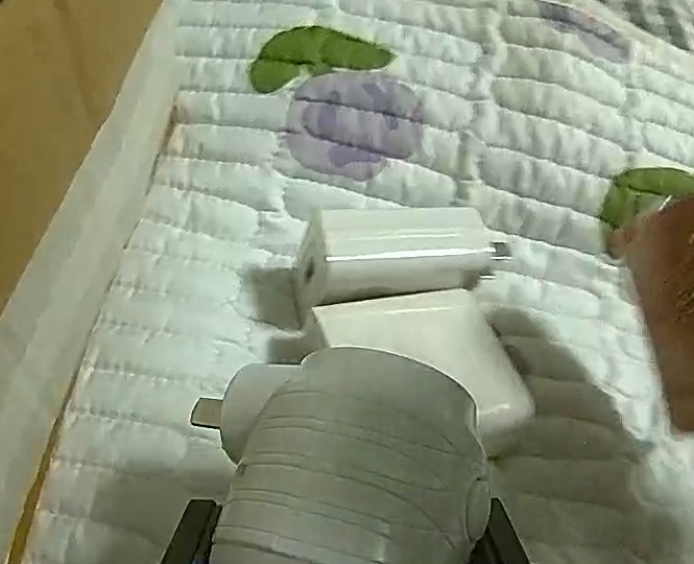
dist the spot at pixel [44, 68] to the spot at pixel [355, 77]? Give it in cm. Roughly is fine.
13 cm
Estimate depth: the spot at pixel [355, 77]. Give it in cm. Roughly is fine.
22 cm
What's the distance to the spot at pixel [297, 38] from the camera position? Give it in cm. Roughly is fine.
23 cm
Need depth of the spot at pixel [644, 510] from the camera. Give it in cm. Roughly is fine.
16 cm
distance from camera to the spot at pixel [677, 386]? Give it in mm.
151 mm
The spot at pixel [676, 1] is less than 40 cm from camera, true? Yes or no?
yes
